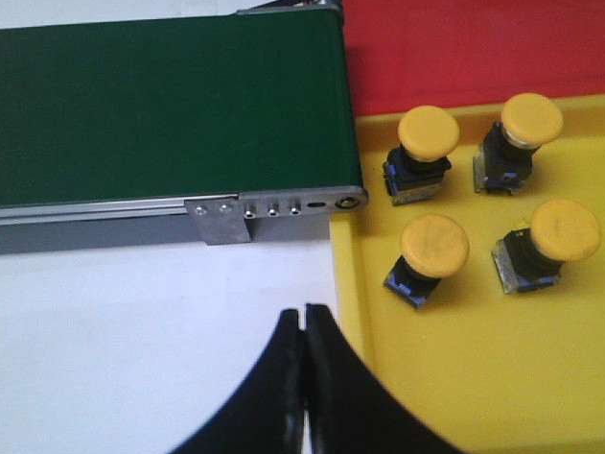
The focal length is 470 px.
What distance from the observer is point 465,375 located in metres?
0.308

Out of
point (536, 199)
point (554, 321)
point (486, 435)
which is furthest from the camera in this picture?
point (536, 199)

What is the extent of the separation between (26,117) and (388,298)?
0.274 meters

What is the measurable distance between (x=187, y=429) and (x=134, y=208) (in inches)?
5.59

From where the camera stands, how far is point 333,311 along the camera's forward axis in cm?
32.9

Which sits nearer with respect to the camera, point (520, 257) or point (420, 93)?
point (520, 257)

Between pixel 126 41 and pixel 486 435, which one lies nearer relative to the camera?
pixel 486 435

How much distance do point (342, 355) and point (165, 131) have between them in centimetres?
25.6

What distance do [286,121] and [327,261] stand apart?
0.345 feet

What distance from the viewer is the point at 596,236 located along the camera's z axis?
26.1 centimetres

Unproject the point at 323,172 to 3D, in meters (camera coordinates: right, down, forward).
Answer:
(0.013, -0.034, 0.295)

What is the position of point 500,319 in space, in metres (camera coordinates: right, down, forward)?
(0.133, 0.062, 0.322)

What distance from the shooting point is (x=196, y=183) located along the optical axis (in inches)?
11.54

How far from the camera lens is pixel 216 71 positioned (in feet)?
1.080

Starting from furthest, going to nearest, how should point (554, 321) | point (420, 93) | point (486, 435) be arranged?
point (420, 93) → point (554, 321) → point (486, 435)

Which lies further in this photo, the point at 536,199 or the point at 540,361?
the point at 536,199

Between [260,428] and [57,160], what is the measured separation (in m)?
0.287

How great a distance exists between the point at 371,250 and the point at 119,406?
0.198 m

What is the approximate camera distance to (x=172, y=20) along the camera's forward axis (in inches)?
13.66

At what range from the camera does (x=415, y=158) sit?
301mm

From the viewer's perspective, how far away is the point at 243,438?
65 mm

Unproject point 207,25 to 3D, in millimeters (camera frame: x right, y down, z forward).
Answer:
(-70, -148, 345)

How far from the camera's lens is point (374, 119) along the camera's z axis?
1.175ft
